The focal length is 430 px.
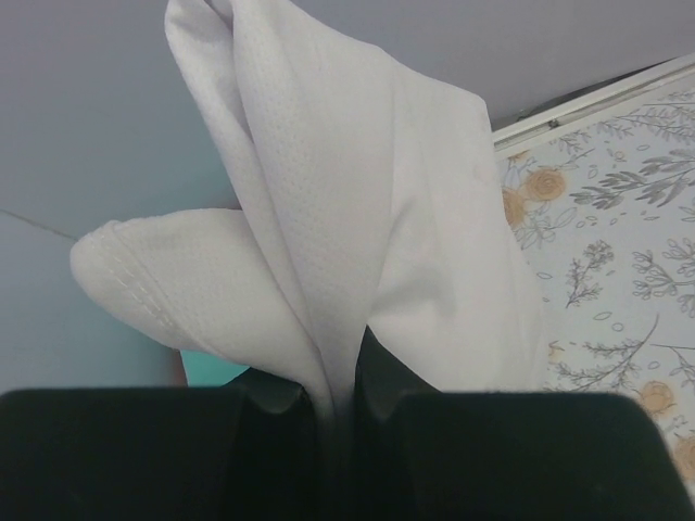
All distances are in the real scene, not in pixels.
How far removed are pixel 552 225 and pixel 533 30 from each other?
5.27 inches

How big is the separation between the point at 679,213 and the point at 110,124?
1.218 ft

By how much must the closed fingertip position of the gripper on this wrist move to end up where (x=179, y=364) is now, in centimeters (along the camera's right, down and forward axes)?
(-13.4, 6.7, 21.1)

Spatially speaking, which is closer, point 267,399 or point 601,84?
point 267,399

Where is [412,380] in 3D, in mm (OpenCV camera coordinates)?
(14, 23, 83)

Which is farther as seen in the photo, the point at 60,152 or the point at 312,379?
the point at 60,152

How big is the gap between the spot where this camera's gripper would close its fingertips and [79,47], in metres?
0.167

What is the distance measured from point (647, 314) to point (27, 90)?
0.382 metres

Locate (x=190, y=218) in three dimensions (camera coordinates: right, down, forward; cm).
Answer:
(-3.3, -1.0, 9.5)

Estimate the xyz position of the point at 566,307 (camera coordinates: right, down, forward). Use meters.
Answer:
(0.160, 0.031, 0.298)

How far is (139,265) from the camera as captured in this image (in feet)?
0.278

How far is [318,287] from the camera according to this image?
0.304ft

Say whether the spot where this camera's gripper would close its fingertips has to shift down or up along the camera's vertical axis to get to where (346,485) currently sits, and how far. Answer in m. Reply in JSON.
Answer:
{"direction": "down", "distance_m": 0.030}

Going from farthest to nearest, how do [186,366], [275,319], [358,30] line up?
[186,366]
[358,30]
[275,319]

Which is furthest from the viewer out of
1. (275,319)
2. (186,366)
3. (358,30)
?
(186,366)

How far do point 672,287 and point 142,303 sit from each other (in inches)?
13.01

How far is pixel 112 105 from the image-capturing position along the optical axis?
0.726 feet

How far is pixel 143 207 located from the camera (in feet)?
1.007

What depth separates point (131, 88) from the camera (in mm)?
216

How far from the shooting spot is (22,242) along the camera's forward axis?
0.266 m

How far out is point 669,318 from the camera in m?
0.278

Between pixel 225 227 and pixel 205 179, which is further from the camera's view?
pixel 205 179

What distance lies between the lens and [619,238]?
0.301m

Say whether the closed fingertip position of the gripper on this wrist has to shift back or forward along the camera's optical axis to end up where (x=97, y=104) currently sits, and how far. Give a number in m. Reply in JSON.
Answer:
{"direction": "forward", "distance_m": 0.068}

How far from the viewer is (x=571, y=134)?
13.07 inches

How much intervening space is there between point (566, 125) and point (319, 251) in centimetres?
32.6

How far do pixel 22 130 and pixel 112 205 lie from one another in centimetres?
8.2
